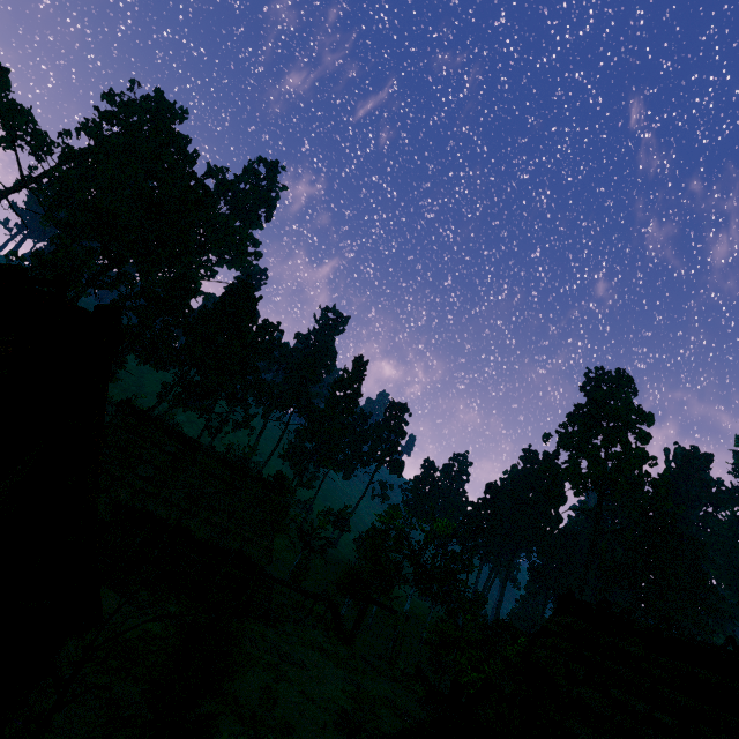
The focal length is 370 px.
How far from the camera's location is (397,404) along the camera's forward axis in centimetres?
7694

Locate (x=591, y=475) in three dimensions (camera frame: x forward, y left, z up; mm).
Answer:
(61344, -36902, -17540)

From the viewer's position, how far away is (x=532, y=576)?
65938 mm

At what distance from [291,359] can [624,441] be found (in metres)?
61.3

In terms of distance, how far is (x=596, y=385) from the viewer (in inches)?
2781

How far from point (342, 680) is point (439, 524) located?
77.5ft

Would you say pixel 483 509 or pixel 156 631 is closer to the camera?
pixel 156 631

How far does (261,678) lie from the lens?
15.5 meters

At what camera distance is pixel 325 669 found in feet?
65.1

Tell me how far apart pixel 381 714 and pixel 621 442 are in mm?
59473

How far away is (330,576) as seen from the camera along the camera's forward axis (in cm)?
5166

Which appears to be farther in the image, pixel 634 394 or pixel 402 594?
pixel 634 394

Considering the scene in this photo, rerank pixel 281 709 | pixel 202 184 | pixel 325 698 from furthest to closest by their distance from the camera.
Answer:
pixel 202 184
pixel 325 698
pixel 281 709

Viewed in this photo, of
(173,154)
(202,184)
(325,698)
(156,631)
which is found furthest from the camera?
(173,154)

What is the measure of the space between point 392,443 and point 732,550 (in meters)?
74.5

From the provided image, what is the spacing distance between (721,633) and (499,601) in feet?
148

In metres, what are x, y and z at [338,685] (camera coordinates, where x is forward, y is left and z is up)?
(18.84, 1.56, -16.11)

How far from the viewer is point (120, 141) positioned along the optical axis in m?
54.7

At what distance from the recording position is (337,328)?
7888 cm

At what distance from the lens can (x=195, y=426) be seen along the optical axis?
79125 mm

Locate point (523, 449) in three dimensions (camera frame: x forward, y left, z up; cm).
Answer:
(7819, -3262, -1698)

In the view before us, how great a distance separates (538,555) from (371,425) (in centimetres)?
3728

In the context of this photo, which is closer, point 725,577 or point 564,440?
point 564,440
